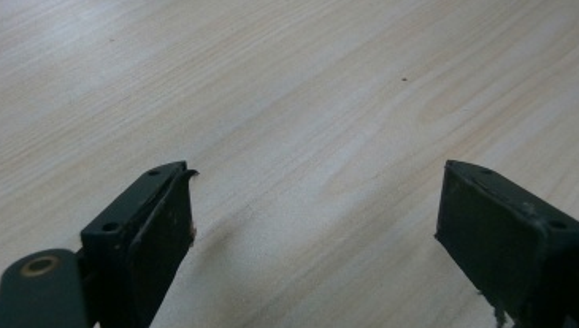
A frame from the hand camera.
Q1. Range to pixel (375, 51)? Reply in plain English.
A1. The camera is 6.0 in from pixel (375, 51).

Q2. Distance of pixel (376, 265) from the lens? Reply in plain English.
A2. Roughly 4.5 in.

Q3. how far away is pixel (40, 265) from the camera in this shot
Reply in plain English.
A3. 2.4 in or so.

Q4. How far do you reckon pixel (32, 133) is from pixel (398, 276)? Reply in plain English.
A4. I get 5.8 in.

Q5. How far apart, point to point, are pixel (375, 51) and pixel (560, 247)? Reply in plain English.
A5. My estimate is 4.5 in.

Q6. From the camera, how far is pixel (219, 15)? Reply in plain English.
A6. Maybe 6.4 in.

Q7. How far does pixel (398, 276) lie from the point of view of this shot? Reply in plain English.
A7. Estimated at 4.5 in.

Q8. depth of pixel (560, 247)
Reply in plain English.
A8. Somewhere near 2.4 in.

